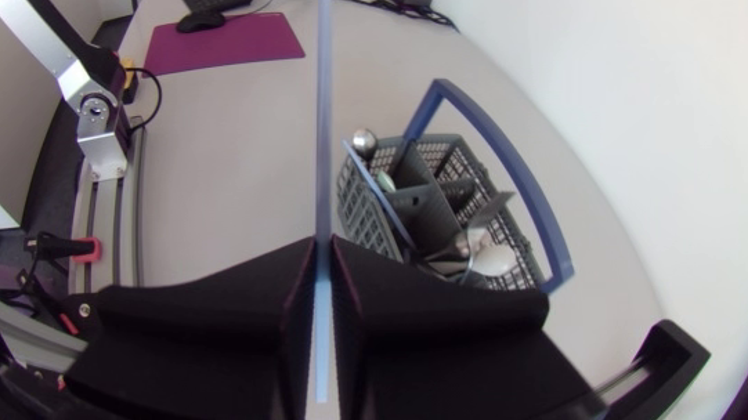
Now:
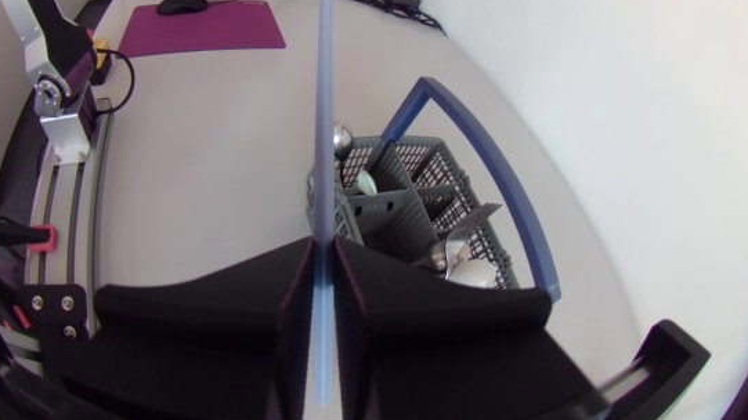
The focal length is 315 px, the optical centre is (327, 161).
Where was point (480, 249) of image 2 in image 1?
[502, 236]
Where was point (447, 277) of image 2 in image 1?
[470, 263]
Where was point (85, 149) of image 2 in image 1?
[122, 165]
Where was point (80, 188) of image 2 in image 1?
[121, 201]
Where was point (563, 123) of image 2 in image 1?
[578, 111]
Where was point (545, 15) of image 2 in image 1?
[552, 6]
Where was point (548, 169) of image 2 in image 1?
[566, 157]
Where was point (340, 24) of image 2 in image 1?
[356, 29]
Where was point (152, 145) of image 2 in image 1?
[186, 158]
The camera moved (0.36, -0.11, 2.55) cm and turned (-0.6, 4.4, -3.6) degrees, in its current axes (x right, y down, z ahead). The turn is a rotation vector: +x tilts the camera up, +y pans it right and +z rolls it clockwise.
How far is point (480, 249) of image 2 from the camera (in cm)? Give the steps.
In image 1: (502, 236)
Lens distortion: too large to triangulate
Estimated depth ≈ 29.5 cm
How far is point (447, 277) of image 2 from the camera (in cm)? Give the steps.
In image 1: (470, 263)
Lens distortion: too large to triangulate
Estimated depth ≈ 23.6 cm
